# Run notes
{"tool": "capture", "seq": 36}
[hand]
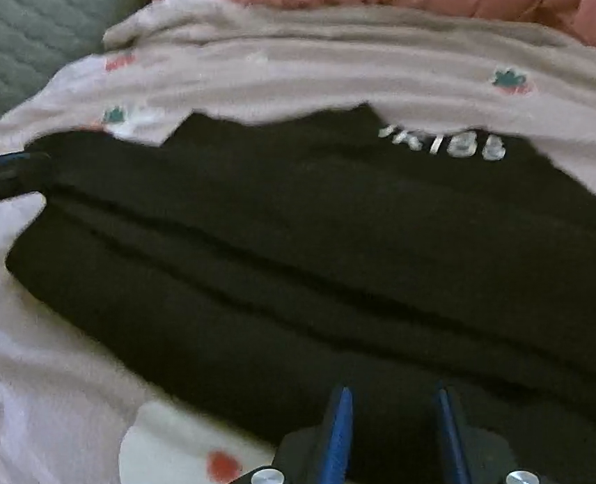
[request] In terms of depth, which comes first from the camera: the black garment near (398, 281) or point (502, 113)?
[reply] the black garment near (398, 281)
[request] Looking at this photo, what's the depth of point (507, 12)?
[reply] 17.3 in
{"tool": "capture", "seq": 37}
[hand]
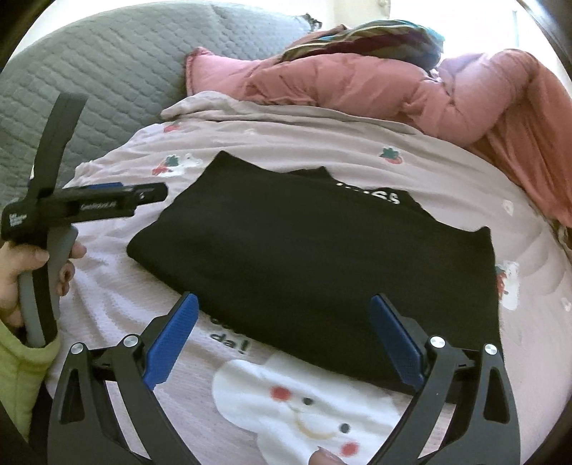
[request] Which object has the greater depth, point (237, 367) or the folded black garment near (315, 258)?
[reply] the folded black garment near (315, 258)
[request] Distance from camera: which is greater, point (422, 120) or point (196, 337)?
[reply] point (422, 120)
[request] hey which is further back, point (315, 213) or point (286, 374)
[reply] point (315, 213)
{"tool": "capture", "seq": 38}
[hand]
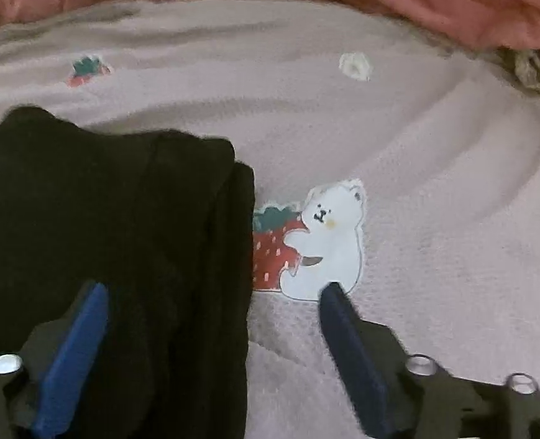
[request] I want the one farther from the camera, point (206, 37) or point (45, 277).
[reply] point (206, 37)
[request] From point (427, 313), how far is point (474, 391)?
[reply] 4.8 in
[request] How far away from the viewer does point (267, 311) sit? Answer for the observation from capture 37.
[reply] 6.2 in
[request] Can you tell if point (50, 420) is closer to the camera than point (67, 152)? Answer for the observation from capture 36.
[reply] yes
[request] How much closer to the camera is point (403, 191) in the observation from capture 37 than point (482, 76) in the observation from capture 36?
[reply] 4.4 in
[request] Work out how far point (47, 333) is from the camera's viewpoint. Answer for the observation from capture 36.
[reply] 8.3 in
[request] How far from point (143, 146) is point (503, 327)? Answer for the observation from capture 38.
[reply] 8.9 in
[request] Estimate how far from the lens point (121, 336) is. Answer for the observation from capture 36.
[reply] 6.9 in
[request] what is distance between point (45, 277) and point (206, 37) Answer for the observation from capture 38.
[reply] 13.7 in
